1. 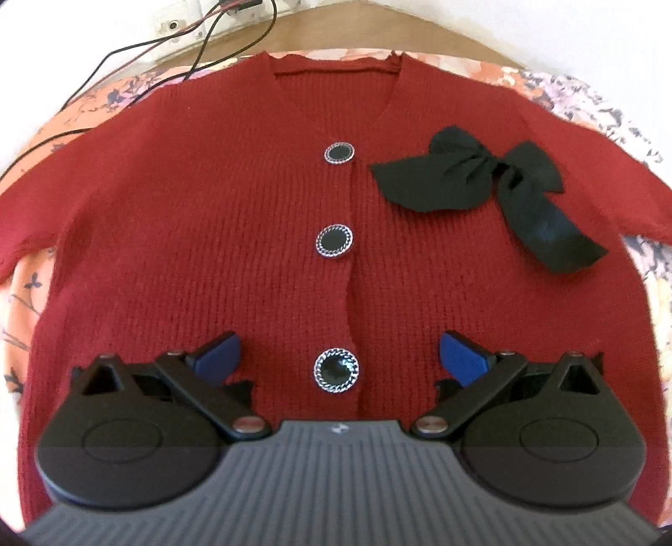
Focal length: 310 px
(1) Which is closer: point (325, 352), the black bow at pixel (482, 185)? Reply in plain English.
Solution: Point (325, 352) is closest.
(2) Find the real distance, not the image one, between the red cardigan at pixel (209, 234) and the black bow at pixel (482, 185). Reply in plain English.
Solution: Just about 18.4 cm.
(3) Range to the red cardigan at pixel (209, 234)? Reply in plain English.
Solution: About 17.6 cm from the camera.
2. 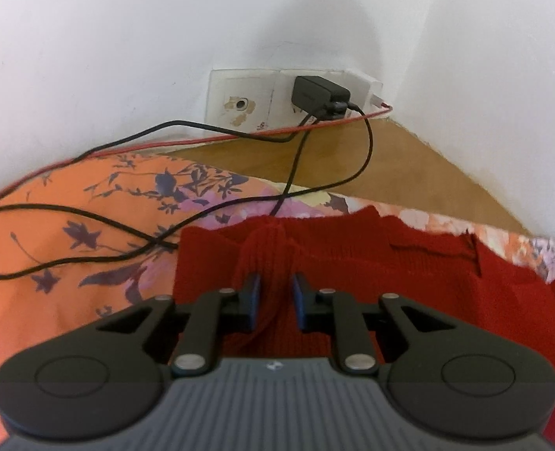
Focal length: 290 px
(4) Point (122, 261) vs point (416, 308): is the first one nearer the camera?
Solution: no
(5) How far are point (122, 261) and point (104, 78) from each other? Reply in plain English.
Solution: ~17.2 cm
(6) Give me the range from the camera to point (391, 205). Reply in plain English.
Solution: 31.7 cm.
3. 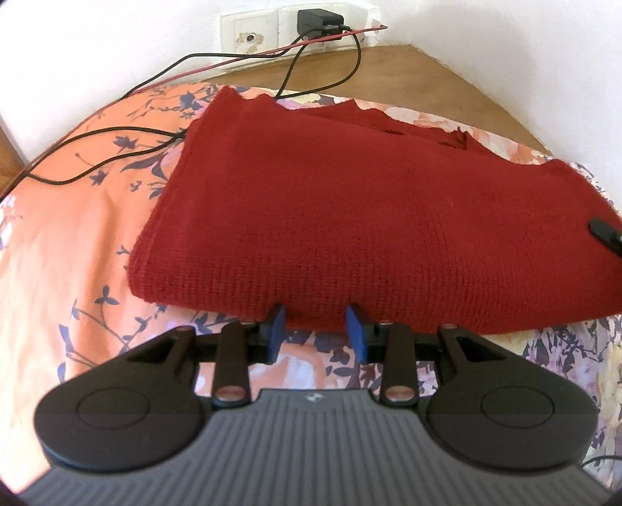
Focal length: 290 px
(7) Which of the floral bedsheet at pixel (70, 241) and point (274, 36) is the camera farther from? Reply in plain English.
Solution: Point (274, 36) is the more distant one.
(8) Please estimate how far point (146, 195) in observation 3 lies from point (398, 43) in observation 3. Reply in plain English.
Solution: It's about 58.0 cm.
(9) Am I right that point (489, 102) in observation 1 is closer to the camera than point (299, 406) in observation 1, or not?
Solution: no
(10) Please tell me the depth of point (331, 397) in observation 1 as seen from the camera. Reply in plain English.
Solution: I'd say 13.4 cm.
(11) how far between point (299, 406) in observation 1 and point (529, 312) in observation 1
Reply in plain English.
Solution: Just about 13.7 cm.
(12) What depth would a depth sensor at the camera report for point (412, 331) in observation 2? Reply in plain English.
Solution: Estimated at 7.0 cm.
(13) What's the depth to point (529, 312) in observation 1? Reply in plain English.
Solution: I'd estimate 15.7 cm.
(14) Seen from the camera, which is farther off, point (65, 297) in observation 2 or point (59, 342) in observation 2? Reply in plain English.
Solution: Point (65, 297) in observation 2 sits farther back.
